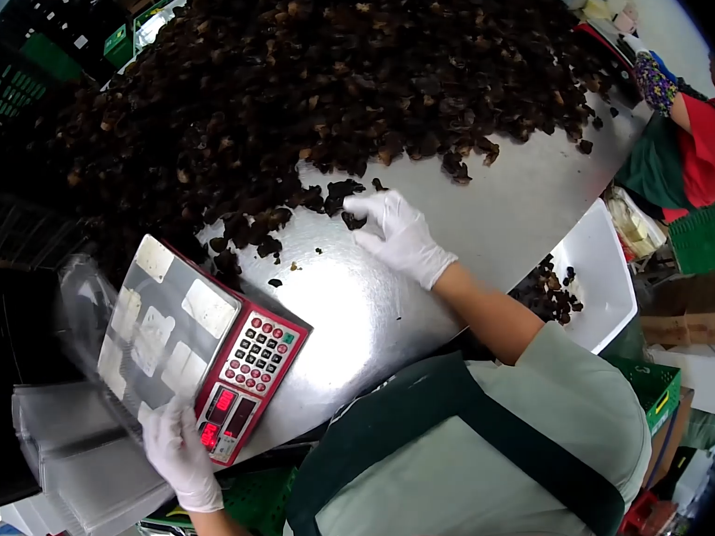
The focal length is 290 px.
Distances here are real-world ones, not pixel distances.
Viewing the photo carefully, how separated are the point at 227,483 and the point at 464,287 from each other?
60.7 centimetres

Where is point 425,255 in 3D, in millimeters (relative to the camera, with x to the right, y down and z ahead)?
(86, -16, 359)

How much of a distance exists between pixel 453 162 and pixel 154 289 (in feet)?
1.693

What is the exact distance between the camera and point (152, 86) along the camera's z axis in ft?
1.087

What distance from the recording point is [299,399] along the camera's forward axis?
425mm

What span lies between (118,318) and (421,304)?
1.643ft

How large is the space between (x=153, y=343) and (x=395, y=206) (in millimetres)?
397

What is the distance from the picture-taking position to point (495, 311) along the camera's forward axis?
0.352 m

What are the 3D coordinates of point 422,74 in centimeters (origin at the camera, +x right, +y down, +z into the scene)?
(11.9, -32.8, 39.8)

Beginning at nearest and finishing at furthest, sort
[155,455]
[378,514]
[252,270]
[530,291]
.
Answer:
[378,514] < [155,455] < [252,270] < [530,291]

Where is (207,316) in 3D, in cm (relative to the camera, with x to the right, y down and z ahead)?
(-19.9, 6.5, 34.1)

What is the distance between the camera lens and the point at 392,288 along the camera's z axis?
0.442m

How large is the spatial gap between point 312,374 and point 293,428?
0.104m

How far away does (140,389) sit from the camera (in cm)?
32.7

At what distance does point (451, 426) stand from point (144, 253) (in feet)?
1.539

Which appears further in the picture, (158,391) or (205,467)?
(158,391)

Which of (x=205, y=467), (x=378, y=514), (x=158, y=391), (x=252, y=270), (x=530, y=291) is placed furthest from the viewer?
(x=530, y=291)

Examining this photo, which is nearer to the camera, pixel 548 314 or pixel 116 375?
pixel 116 375

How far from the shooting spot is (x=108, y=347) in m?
0.333

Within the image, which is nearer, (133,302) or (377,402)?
(377,402)

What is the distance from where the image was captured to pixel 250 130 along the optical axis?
0.425 meters

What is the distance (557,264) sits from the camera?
2.830ft

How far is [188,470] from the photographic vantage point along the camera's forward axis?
215 millimetres
